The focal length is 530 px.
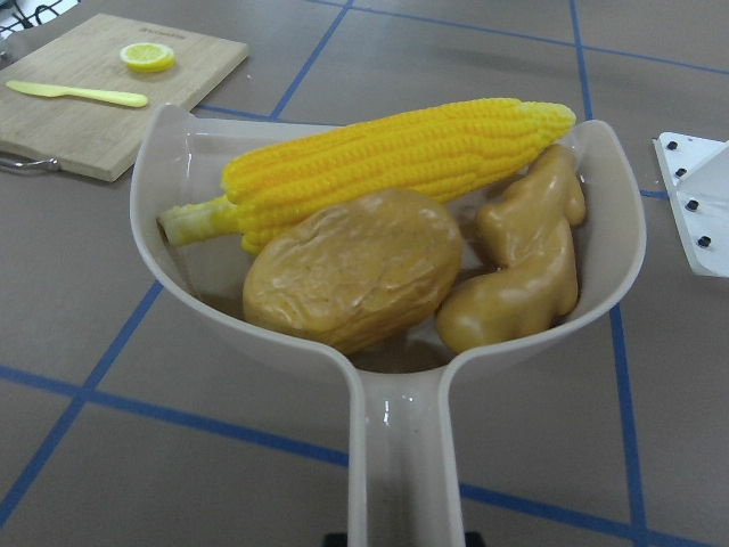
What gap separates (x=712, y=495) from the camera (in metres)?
0.36

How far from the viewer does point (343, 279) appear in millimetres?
195

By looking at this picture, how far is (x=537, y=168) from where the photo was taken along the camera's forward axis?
0.779 ft

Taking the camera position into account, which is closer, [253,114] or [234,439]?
[234,439]

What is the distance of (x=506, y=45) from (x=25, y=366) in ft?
2.61

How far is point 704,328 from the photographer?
1.526 ft

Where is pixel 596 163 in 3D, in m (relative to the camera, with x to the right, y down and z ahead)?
(0.109, -0.053, 0.250)

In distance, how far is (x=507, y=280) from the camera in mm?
214

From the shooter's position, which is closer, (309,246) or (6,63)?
(309,246)

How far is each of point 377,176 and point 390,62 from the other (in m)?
0.62

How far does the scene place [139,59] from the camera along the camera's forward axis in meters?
0.65

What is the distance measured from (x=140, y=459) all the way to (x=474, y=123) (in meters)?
0.30

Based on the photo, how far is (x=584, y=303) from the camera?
219 mm

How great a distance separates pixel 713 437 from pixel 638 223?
0.27 metres

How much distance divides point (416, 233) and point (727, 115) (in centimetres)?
74.7

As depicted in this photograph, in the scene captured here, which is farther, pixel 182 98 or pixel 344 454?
pixel 182 98

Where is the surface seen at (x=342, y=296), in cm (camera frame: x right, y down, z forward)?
(-0.8, 0.7, 19.2)

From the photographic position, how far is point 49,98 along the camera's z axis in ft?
2.00

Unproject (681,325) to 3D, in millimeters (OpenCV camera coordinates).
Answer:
(279, 43, 466)

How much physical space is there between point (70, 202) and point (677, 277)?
0.59 m

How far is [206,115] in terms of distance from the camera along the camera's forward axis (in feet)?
2.10

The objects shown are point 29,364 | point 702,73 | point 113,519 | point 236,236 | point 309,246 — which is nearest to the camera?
point 309,246

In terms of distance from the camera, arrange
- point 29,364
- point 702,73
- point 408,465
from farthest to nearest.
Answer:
point 702,73 → point 29,364 → point 408,465
